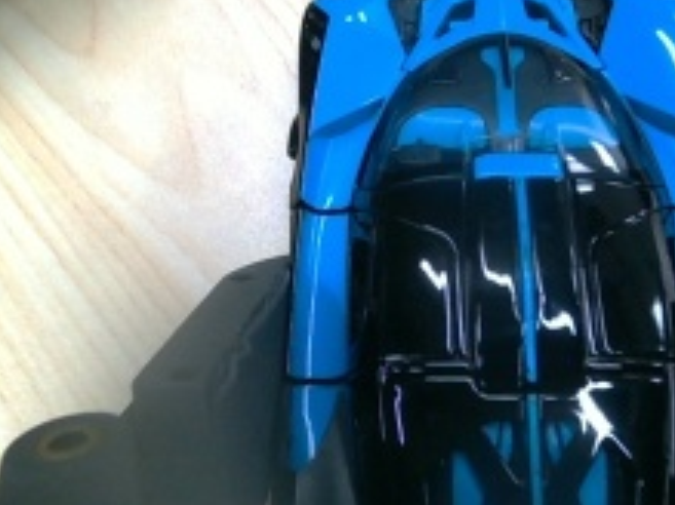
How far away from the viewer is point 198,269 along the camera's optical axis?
0.128 metres

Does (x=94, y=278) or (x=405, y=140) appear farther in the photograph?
(x=94, y=278)

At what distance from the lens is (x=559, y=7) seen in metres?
0.089

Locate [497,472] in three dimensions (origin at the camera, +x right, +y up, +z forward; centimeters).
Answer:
(1.7, -2.3, 6.8)

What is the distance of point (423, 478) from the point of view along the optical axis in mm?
70

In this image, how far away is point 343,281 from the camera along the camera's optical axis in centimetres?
8.2

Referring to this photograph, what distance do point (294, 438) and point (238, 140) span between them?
7.4 cm

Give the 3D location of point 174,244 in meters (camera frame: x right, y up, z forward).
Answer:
(-0.030, 0.001, 0.131)

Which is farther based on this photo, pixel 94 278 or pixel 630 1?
pixel 94 278

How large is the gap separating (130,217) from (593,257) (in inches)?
3.60

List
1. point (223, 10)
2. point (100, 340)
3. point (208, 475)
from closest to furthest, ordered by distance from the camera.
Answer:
point (208, 475) → point (100, 340) → point (223, 10)

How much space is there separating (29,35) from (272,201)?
0.227 feet

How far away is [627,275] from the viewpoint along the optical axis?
0.073 metres

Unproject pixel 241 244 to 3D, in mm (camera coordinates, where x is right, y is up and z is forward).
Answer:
(-17, 1, 128)

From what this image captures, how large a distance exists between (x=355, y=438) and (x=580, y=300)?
3.0 cm

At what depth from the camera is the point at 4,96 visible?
15.1cm

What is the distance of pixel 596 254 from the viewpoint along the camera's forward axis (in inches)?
2.92

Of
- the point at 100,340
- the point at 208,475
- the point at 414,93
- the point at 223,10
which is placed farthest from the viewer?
the point at 223,10

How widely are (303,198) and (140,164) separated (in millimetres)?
62

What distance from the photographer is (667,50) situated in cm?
8.5

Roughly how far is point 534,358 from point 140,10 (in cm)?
12.1

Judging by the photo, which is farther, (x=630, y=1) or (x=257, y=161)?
(x=257, y=161)

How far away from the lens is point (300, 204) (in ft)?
0.289
